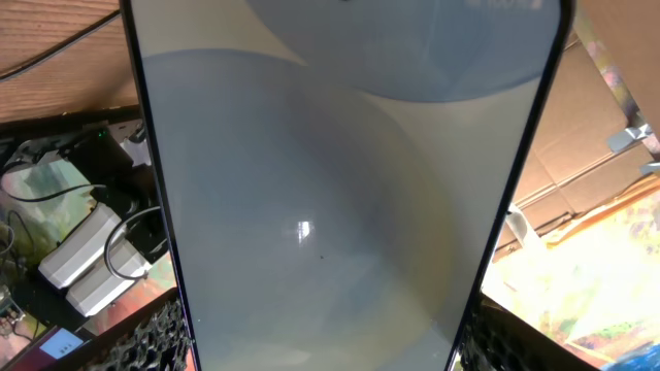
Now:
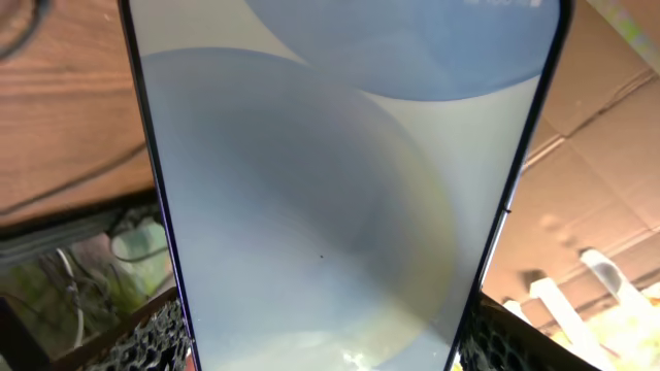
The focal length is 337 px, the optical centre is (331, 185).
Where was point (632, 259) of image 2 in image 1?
[536, 209]
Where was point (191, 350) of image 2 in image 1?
moved
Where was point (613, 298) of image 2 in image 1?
[518, 243]
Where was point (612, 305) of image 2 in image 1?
[517, 249]
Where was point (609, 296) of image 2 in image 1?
[516, 241]
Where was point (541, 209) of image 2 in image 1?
hidden
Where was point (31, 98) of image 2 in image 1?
out of view
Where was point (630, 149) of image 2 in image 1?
[549, 111]
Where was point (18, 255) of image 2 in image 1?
out of view
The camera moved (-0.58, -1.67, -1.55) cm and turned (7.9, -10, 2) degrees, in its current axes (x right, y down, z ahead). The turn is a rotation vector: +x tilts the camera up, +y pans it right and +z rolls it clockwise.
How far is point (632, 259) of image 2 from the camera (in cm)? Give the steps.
Match in image 1: (536, 209)
Lens distortion: small
Without the rotation = (536, 209) rotated by (-7.9, 10, -2) degrees = (634, 254)
Shift in y = 254 − 259 = -5 px, too small to triangulate
Depth ≈ 81.4 cm
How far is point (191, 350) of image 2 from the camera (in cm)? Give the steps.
Match in image 1: it moved, so can't triangulate
Depth ≈ 9.1 cm
